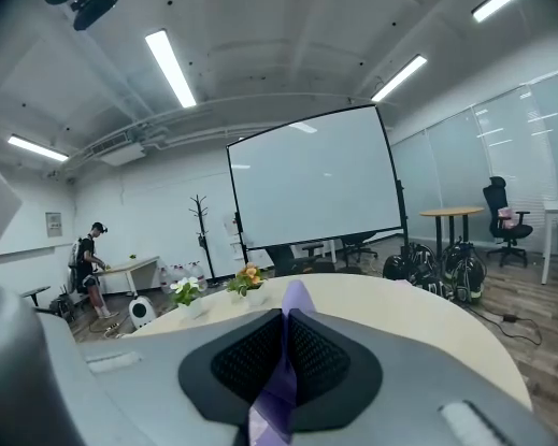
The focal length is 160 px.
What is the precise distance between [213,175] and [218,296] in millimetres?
2901

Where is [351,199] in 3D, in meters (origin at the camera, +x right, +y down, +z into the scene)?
(0.481, -0.162, 1.029)

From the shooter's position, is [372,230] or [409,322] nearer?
[409,322]

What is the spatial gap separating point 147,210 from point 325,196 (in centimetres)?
346.5

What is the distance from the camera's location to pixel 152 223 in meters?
2.834

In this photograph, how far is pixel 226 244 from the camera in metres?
3.003

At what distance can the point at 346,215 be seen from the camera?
3.434 ft

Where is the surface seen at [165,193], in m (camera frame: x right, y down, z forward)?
(-2.284, -0.596, 2.900)

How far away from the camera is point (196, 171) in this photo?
3.022 m

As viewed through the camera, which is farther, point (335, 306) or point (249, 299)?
point (249, 299)

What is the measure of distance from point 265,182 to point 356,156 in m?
0.670

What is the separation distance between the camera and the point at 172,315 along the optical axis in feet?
1.722

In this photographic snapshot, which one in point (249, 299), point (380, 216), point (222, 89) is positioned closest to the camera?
point (249, 299)

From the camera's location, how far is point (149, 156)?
284.5cm

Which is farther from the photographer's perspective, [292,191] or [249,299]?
[292,191]

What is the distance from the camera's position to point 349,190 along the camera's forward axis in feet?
3.361

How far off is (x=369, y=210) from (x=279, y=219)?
637 millimetres

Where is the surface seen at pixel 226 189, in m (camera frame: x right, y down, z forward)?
(-1.027, -0.652, 3.087)

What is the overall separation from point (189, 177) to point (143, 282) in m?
2.395

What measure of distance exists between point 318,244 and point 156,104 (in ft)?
11.902

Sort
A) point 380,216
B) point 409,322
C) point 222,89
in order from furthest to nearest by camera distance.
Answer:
point 222,89 > point 380,216 > point 409,322

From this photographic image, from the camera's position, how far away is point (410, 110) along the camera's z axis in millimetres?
2522

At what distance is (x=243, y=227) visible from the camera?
1.286m
